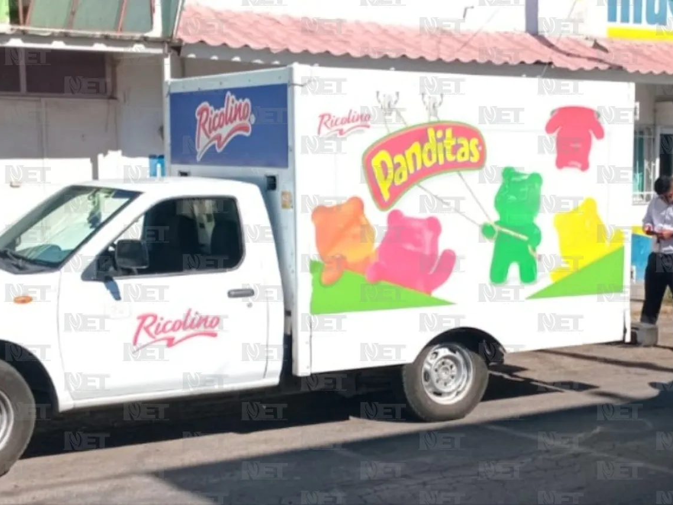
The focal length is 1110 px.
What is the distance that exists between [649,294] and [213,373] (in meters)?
5.89

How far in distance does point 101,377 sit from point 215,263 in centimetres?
108

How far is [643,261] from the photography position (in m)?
16.0

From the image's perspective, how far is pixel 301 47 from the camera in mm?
12039

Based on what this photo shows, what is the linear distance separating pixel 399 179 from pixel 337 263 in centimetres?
78

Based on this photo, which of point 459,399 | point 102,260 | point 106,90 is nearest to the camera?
point 102,260

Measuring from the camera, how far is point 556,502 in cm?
638

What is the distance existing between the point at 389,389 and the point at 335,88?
2.46 meters

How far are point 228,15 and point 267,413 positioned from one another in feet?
17.9

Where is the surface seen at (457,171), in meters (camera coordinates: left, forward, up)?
(-0.88, 8.09, 0.59)

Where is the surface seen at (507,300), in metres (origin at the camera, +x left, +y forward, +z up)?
(-1.29, 8.35, -0.36)

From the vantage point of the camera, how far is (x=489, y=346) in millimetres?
8509

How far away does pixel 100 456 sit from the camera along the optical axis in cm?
741

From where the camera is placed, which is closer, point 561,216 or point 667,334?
point 561,216

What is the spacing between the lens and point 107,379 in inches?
271

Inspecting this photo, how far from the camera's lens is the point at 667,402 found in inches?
354

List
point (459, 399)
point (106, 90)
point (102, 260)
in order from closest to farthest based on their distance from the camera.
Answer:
point (102, 260), point (459, 399), point (106, 90)

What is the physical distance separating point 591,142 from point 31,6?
5.75 metres

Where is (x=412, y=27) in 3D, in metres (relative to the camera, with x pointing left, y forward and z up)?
(-0.95, 13.85, 2.82)

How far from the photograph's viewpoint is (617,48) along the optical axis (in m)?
15.1

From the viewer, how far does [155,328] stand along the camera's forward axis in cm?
699

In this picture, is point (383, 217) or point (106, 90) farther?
point (106, 90)
